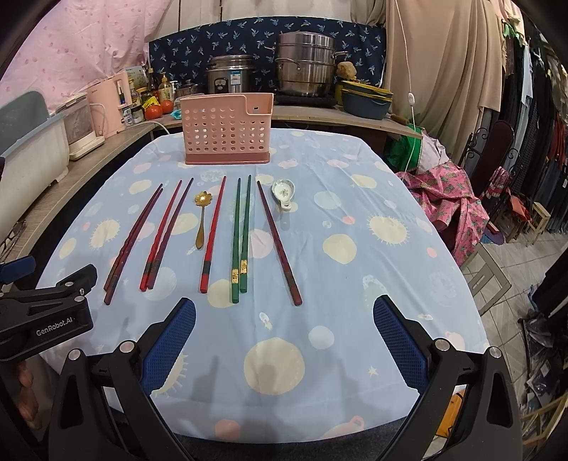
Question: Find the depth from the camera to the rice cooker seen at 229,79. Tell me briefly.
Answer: Approximately 811 millimetres.

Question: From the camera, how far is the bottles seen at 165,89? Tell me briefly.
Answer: The camera is 874 millimetres from the bottles seen at 165,89.

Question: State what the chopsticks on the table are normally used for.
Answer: Picking up food

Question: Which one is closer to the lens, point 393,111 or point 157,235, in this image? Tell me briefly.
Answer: I'd say point 157,235.

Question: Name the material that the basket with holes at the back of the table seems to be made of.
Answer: Plastic

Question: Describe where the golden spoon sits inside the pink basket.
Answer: The golden spoon isn't in the basket; it's lying on the tablecloth among the chopsticks.

